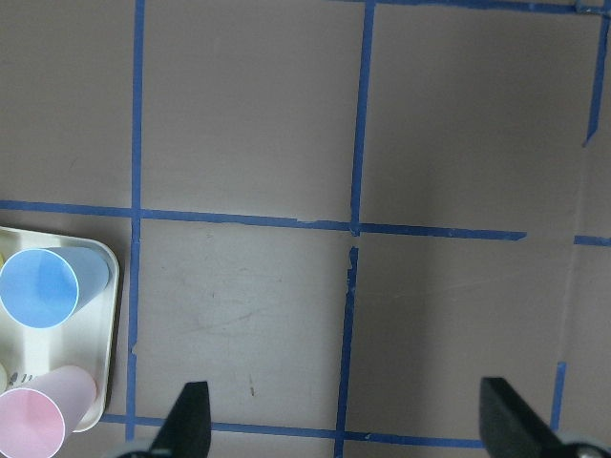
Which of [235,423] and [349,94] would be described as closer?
[349,94]

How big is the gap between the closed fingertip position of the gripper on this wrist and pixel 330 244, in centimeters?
32.8

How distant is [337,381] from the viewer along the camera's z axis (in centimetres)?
50.1

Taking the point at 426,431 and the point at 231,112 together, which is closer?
the point at 231,112

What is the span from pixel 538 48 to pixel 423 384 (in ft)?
1.256

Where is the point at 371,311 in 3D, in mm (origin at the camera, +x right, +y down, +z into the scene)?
(71, 90, 492)

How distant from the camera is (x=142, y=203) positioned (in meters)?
0.485

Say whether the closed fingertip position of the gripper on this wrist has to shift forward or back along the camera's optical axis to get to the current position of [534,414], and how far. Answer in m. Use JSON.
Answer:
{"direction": "back", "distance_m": 0.040}

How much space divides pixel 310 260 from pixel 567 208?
0.928 ft

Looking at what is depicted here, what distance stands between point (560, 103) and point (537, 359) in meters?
0.280

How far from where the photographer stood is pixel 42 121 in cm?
47.9

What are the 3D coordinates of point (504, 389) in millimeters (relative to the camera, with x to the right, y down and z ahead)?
(60, 48, 134)

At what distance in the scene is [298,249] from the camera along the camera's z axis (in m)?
0.487

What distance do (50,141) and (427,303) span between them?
1.473ft

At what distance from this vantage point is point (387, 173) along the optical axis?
0.477 meters

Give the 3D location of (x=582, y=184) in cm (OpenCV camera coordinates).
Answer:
(29.5, -5.0, 47.5)

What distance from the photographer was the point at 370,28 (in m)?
0.463

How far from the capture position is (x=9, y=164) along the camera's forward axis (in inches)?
19.04

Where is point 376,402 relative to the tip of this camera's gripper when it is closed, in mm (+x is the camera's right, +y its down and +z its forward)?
(65, 137, 342)

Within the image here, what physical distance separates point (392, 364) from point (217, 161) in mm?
297

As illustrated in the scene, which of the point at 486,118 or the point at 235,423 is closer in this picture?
the point at 486,118

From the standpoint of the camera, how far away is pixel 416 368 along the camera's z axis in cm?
49.8

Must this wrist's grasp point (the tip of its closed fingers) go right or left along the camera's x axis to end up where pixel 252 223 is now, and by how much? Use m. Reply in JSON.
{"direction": "left", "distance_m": 0.073}

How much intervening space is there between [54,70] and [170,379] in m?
0.362

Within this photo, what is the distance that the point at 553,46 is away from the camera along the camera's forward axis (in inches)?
18.16
